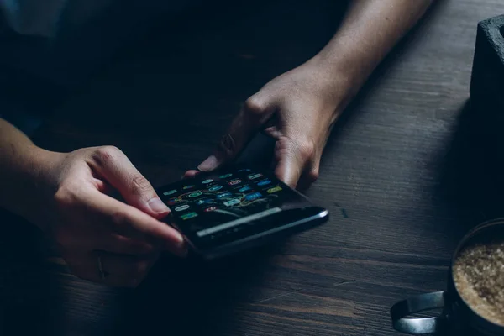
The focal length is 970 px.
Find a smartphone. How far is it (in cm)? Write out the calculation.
Position in the image: (237, 211)
Edges: (171, 211), (328, 211)
Size in the image = 328 − 171 = 157 px
True size ≈ 9.6 cm
Depth = focal length × true size ÷ size in the image = 970 × 9.6 ÷ 157 = 59.3 cm
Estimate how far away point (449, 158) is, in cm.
71.0
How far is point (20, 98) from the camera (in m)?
0.79
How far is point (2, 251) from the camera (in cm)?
67.3
